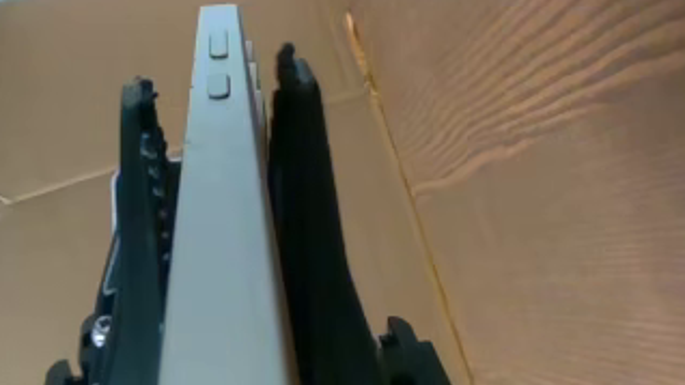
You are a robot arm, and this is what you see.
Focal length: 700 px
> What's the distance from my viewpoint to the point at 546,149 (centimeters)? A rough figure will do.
46 centimeters
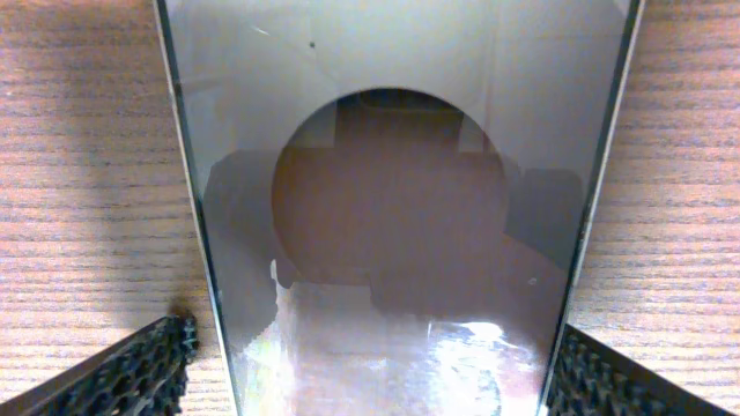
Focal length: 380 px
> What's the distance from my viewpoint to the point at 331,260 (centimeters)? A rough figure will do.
8 centimeters
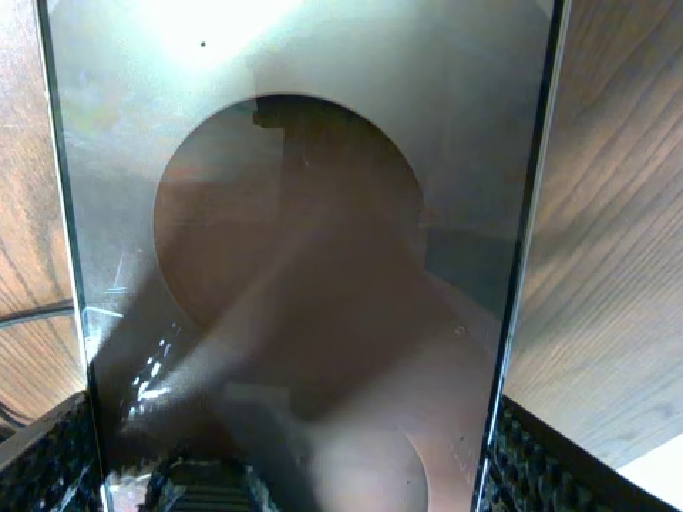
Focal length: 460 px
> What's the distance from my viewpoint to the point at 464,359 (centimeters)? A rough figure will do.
9 centimeters
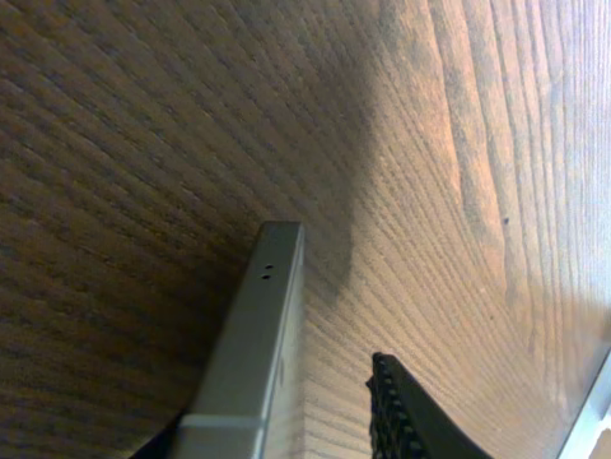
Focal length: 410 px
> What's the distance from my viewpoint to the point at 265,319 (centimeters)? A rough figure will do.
6 centimeters
